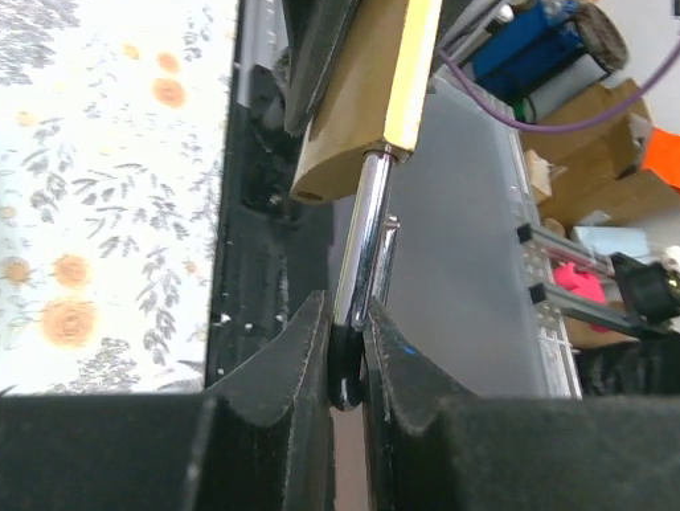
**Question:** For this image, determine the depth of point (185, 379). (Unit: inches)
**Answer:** I'd say 16.9 in.

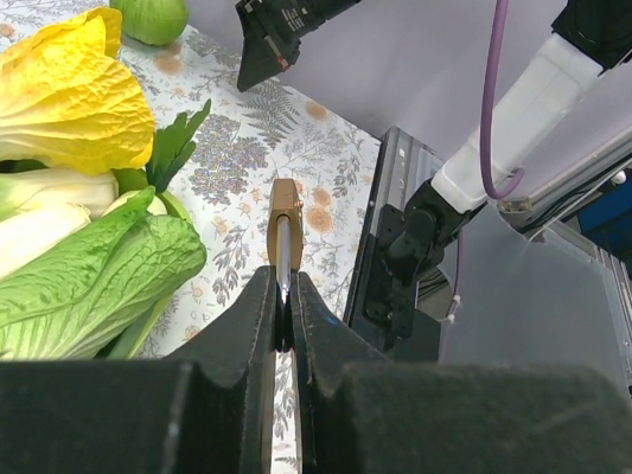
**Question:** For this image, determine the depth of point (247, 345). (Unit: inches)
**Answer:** I'd say 3.4 in.

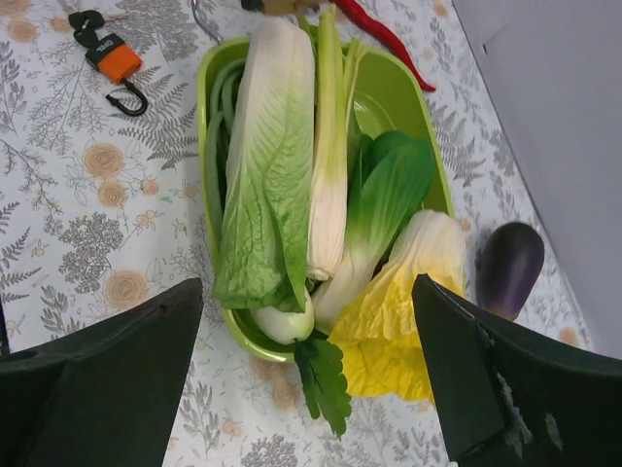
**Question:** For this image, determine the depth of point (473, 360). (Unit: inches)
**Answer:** I'd say 3.8 in.

